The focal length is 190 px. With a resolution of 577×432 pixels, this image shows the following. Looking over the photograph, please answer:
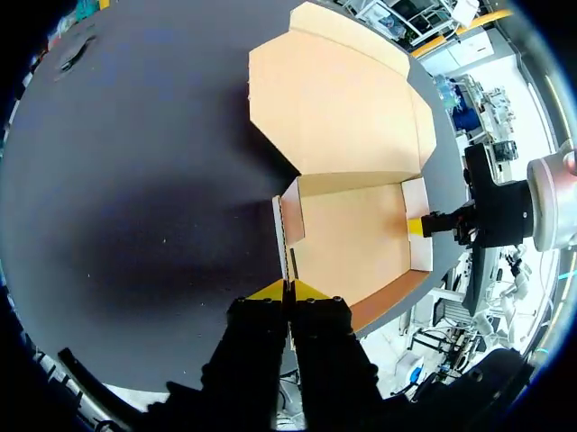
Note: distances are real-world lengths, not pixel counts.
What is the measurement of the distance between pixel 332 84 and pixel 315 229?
0.428 feet

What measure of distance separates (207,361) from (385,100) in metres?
0.316

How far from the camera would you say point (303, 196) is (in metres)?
0.177

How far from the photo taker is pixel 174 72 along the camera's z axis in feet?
0.433

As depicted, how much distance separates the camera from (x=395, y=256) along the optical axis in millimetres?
226

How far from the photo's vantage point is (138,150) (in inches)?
4.78

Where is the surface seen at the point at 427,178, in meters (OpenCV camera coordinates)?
(0.255, -0.060, 0.282)

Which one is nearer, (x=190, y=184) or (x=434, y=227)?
(x=190, y=184)

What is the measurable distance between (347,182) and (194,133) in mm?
146

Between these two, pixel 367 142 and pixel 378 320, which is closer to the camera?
pixel 367 142

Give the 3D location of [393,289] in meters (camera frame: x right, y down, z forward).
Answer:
(0.133, 0.101, 0.204)

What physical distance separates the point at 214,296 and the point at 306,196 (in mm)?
124

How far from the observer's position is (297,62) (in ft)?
0.351

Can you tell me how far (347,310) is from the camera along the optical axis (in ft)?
0.262

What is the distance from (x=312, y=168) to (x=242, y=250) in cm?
8.7

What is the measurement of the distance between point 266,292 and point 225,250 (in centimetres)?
6.6

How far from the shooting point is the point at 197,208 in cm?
14.2

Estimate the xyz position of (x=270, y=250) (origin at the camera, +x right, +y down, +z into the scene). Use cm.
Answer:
(-1.7, 3.5, 16.4)

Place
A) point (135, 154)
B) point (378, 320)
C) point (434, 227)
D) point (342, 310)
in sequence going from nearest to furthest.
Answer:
point (342, 310) < point (135, 154) < point (434, 227) < point (378, 320)

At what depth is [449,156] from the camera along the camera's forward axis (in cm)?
36.0

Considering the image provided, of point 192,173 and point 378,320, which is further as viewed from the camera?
point 378,320

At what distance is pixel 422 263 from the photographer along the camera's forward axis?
0.722 feet

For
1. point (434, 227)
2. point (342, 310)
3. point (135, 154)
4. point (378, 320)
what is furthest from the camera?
point (378, 320)
